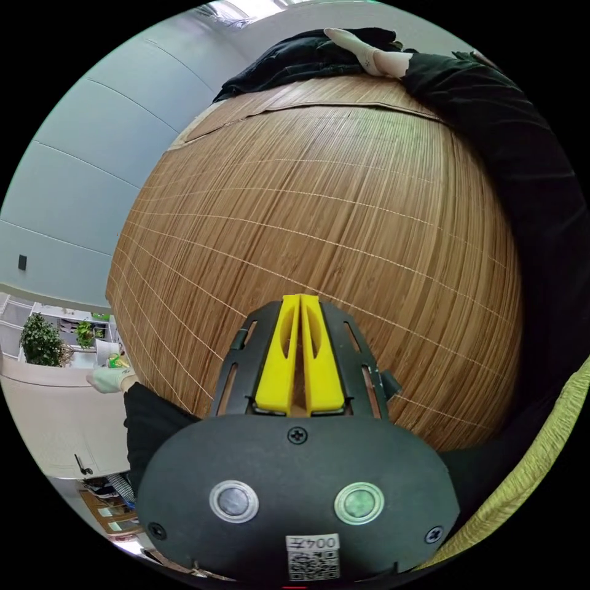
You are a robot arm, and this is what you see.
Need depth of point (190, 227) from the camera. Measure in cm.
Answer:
Point (190, 227) has a depth from the camera of 45.4 centimetres.
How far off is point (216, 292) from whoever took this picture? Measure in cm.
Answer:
The z-distance from the camera to point (216, 292) is 37.9 centimetres.
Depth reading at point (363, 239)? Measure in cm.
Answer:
Along the camera's viewing axis, point (363, 239) is 28.1 centimetres out.
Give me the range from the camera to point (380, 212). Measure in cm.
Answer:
Point (380, 212) sits 27.3 centimetres from the camera.
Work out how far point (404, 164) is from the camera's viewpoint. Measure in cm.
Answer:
The z-distance from the camera to point (404, 164) is 25.6 centimetres.
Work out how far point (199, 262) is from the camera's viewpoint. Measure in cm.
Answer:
Relative to the camera, point (199, 262) sits at a depth of 41.5 centimetres.
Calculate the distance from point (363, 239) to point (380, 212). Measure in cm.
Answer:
Taking depth into account, point (363, 239) and point (380, 212) are 6.5 centimetres apart.
